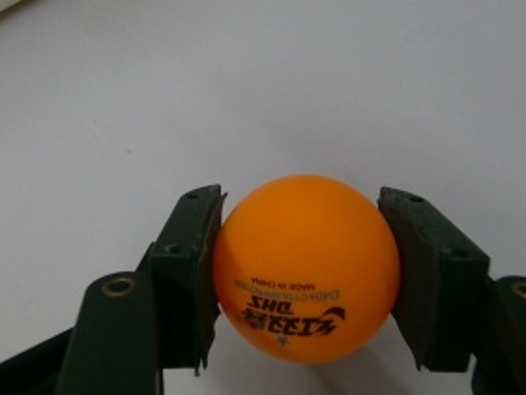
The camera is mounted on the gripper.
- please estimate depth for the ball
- 6 cm.
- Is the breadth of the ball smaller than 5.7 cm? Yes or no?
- Yes.
